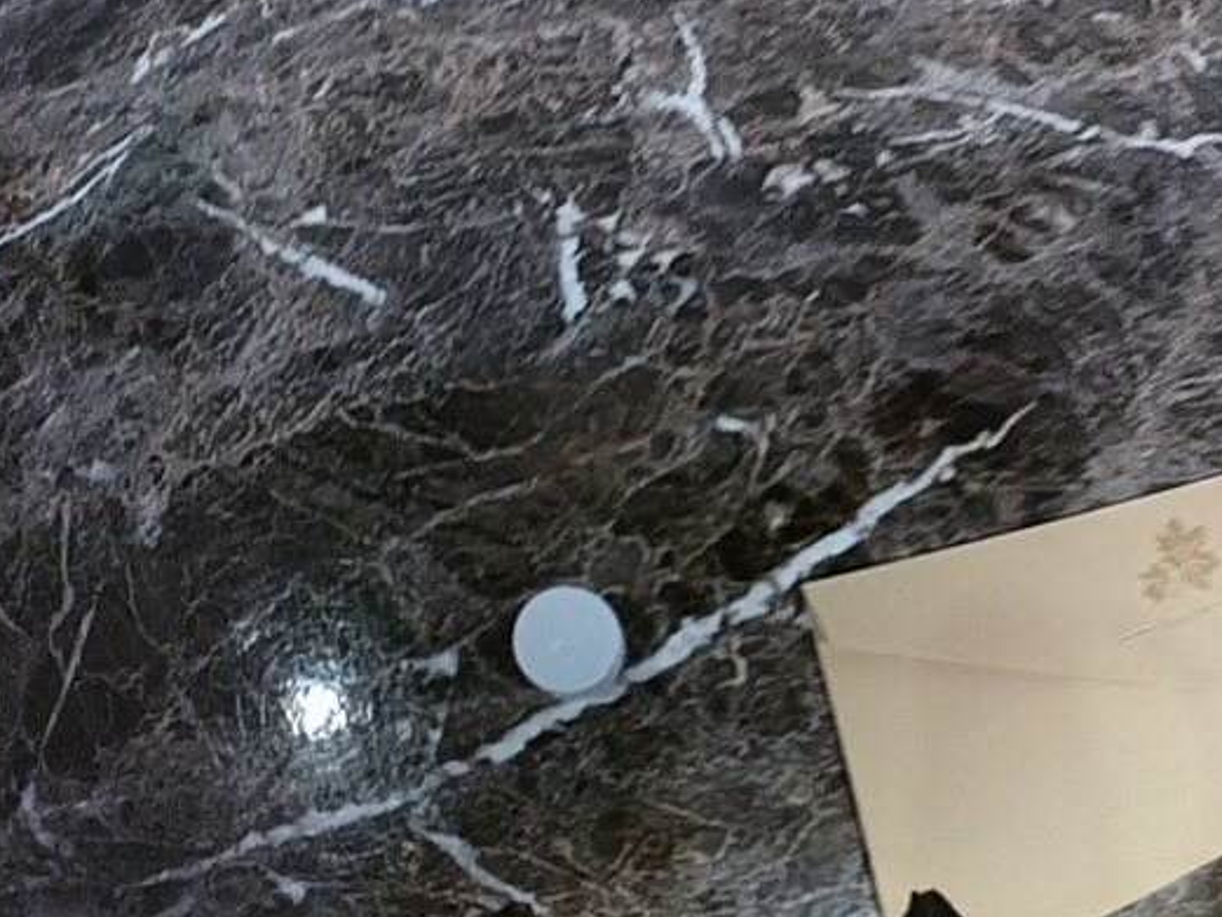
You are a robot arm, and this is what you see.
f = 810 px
To approach the narrow white strip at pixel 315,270, should a gripper at the image's centre head right or left in the picture?
=> left
Leave the leftmost of the two items and take the other. Which one gets taken, the white cap at pixel 571,641 or the narrow white strip?
=> the white cap
If your eyes travel up the frame, which of the narrow white strip or the white cap at pixel 571,641 is the final one they meet?
=> the narrow white strip
From the viewpoint of someone facing the lens, which side is the white cap at pixel 571,641 on when compared to the envelope, right or left?
=> right
If the photo is revealed on screen with an upward wipe, which of the envelope or the narrow white strip shows up first?
=> the envelope
